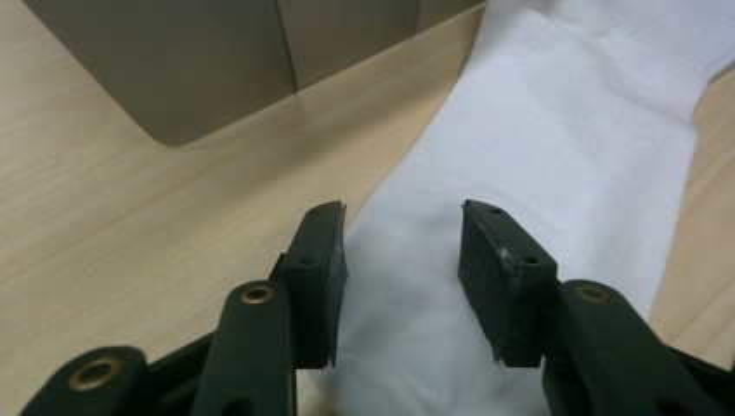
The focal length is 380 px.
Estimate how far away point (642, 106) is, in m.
0.146
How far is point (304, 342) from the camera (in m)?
0.073
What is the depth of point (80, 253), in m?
0.121
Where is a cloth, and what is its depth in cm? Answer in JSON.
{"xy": [557, 141], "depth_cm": 13.8}
